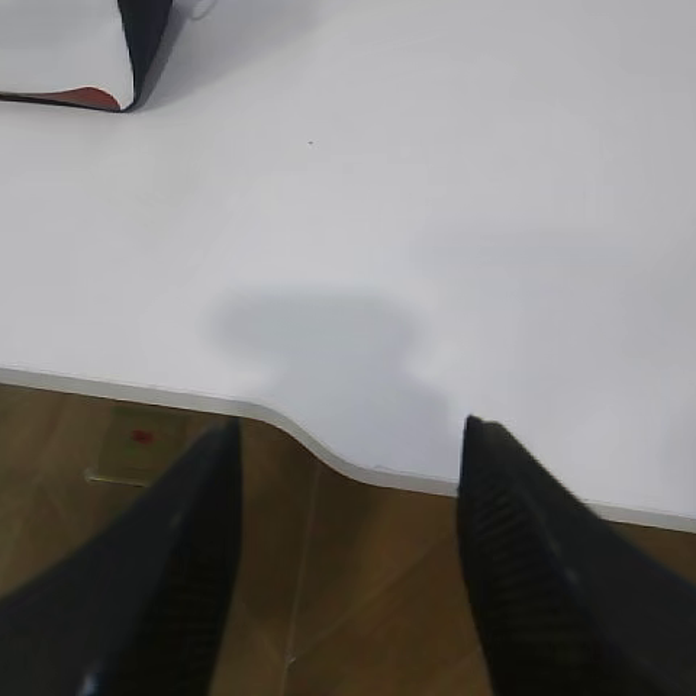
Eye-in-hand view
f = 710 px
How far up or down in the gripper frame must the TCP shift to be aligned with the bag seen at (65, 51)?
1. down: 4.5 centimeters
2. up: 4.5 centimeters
2. up: 4.5 centimeters
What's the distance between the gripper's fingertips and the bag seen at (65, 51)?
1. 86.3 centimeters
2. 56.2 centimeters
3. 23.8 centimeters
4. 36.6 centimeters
4. 36.6 centimeters
